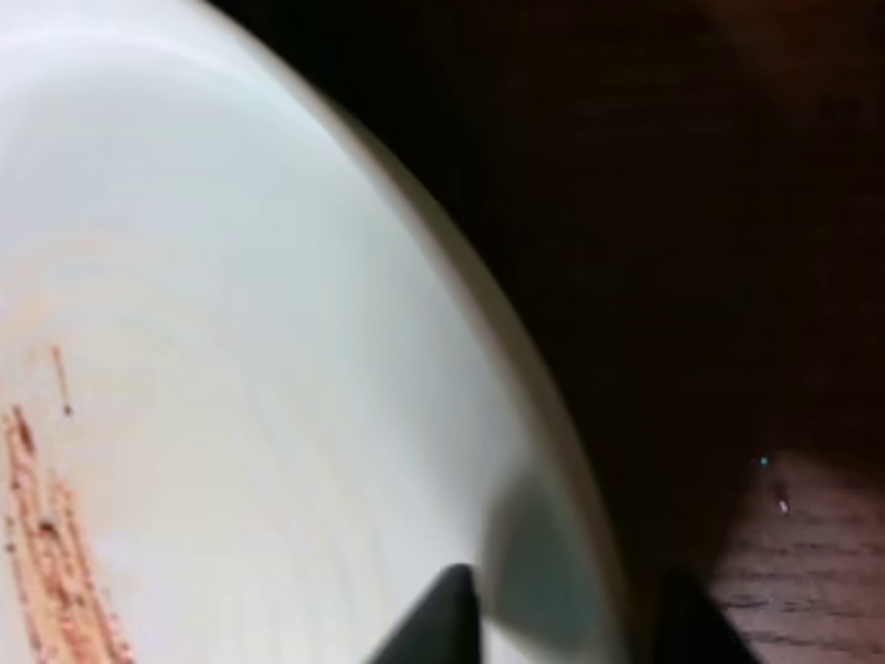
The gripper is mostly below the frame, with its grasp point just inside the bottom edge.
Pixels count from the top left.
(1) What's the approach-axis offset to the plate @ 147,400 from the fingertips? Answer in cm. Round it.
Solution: 3 cm
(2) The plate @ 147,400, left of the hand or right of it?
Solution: Left
